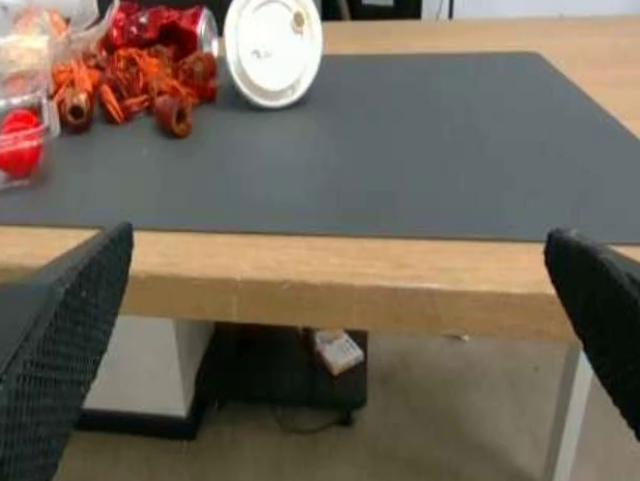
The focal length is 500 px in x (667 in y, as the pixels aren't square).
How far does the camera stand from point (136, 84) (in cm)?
45.0

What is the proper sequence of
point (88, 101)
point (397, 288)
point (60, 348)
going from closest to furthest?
point (60, 348) → point (397, 288) → point (88, 101)

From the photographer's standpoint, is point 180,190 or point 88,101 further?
point 88,101

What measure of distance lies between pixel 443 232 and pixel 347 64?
0.340 m

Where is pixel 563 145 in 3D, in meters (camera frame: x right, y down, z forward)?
(0.157, -0.046, 0.331)

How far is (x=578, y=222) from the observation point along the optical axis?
252 mm

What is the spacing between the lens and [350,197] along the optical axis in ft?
0.952

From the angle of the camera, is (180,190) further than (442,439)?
No

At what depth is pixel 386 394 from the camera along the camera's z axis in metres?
1.271

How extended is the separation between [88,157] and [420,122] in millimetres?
250

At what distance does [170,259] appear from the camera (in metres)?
0.249

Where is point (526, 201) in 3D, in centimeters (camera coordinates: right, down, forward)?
(11.0, -1.6, 27.4)

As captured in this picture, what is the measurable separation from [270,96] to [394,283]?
248 millimetres

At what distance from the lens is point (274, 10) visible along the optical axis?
0.421 meters

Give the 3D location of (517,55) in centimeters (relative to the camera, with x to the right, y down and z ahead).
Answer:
(21.0, -14.8, 54.1)

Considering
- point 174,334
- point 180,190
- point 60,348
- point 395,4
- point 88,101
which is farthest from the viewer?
point 395,4

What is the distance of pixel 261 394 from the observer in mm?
1166

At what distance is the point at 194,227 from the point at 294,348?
102.3 centimetres

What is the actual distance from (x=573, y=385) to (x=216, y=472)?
0.717 metres

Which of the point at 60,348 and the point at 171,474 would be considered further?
the point at 171,474

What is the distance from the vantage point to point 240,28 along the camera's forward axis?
0.420 m

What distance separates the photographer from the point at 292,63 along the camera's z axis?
42.9 centimetres

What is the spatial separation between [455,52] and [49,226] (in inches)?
17.76
